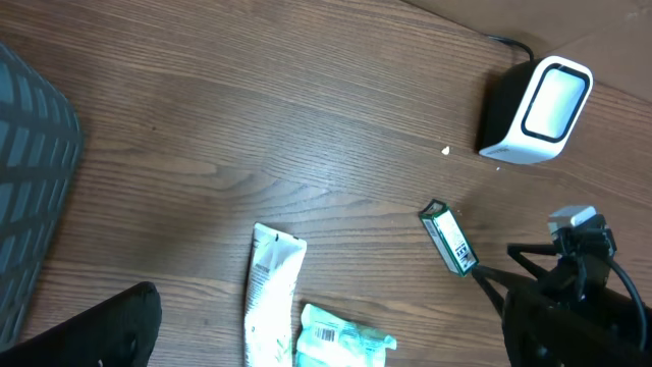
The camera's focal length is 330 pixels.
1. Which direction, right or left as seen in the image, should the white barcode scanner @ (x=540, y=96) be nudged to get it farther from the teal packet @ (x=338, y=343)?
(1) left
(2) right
2
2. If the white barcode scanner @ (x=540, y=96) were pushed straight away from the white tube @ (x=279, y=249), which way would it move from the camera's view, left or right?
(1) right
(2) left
1
